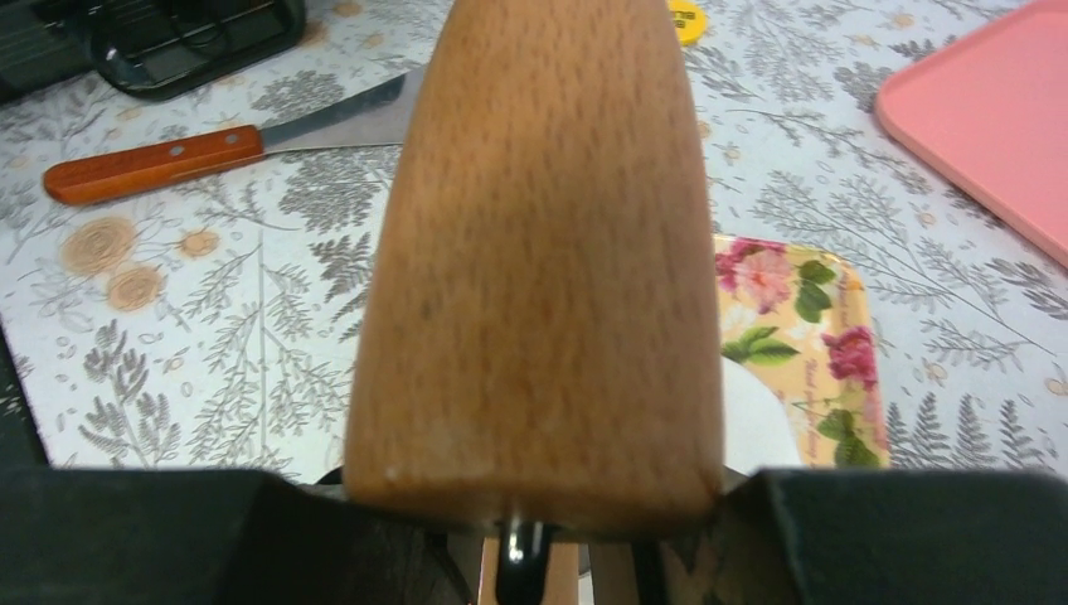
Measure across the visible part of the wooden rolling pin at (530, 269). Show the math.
True span ≈ 4.2 cm
Endpoints: (375, 269), (713, 269)
Span in pixels = 713 - 375 = 338 px
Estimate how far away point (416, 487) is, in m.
0.057
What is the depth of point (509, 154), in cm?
6.4
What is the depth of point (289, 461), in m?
0.247
